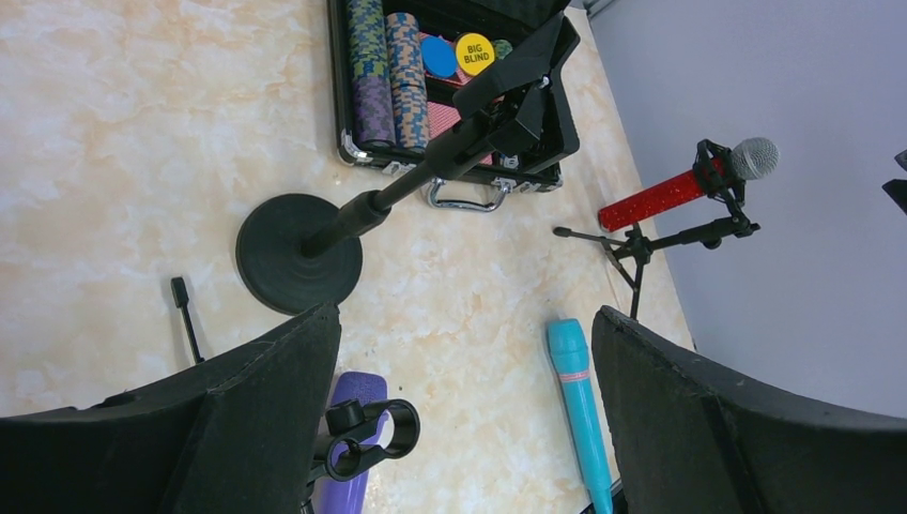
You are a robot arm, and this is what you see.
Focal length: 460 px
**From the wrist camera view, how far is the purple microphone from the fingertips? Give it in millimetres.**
244 millimetres

